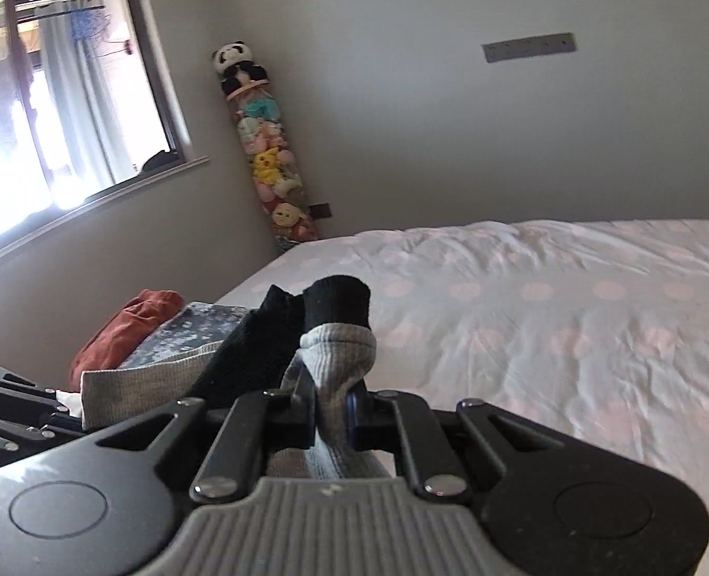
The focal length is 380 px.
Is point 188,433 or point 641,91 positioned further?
point 641,91

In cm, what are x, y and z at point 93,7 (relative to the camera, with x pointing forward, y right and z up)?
(191.8, -200.1, 220.0)

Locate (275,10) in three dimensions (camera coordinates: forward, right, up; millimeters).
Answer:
(1788, -431, 1585)

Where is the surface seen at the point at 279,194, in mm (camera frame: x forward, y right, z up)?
(2186, -432, 540)

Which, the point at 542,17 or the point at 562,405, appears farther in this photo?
the point at 542,17

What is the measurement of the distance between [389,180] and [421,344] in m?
1.491

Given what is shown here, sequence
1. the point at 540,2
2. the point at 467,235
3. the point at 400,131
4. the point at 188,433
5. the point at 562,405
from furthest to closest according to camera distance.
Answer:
the point at 400,131, the point at 540,2, the point at 467,235, the point at 562,405, the point at 188,433

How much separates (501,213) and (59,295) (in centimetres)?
203.4

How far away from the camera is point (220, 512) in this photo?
50 millimetres

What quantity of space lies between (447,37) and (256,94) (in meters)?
1.088

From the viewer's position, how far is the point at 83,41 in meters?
2.040

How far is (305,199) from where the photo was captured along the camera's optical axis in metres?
2.307

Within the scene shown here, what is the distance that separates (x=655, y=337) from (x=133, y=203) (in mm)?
1942

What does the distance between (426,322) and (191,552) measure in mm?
718

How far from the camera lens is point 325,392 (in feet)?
0.348

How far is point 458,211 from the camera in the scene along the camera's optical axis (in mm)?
1893

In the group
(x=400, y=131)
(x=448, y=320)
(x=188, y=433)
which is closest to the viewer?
(x=188, y=433)

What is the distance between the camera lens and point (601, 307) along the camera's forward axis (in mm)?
610

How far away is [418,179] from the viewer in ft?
6.321

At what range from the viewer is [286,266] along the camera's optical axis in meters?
1.252

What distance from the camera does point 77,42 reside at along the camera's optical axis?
2.012 metres

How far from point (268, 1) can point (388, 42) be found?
801 millimetres
